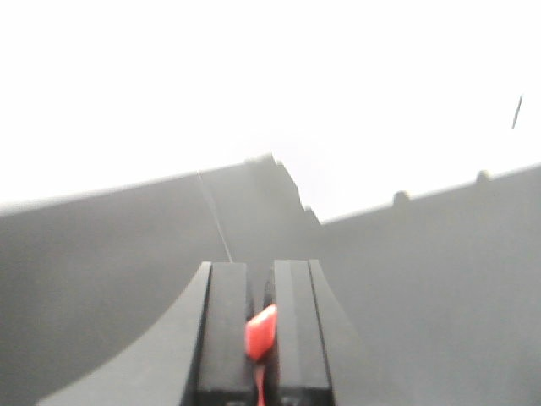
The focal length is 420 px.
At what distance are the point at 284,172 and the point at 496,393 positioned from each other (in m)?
0.473

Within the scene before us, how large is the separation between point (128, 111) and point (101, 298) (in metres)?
0.292

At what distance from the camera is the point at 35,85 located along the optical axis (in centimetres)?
61.4

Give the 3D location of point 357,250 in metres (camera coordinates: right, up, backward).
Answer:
(0.144, -0.099, -0.619)

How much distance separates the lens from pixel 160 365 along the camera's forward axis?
7.3 centimetres

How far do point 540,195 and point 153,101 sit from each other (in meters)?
0.662

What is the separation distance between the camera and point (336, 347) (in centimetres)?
8.2

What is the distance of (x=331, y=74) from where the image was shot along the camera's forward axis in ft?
2.483

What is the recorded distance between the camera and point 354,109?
808 mm

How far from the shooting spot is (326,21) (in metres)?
0.699

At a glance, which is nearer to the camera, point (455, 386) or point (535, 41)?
point (455, 386)

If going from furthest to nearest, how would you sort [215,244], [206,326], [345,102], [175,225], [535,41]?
[535,41] > [345,102] > [175,225] > [215,244] > [206,326]

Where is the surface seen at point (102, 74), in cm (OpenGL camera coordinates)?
(-24.0, 16.5, -63.5)

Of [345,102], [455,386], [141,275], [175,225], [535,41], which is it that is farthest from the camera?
[535,41]

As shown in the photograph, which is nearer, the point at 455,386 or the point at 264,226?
the point at 455,386

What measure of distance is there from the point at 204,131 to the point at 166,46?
159mm

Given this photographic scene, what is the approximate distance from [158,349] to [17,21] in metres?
0.626

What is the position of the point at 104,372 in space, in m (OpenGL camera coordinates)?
(-0.027, -0.032, -0.072)

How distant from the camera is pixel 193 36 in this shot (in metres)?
0.645

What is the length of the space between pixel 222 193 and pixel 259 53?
25.8 centimetres

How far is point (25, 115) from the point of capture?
2.074 feet

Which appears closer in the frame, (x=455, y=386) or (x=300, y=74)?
(x=455, y=386)

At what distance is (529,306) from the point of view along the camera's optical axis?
54.1 centimetres
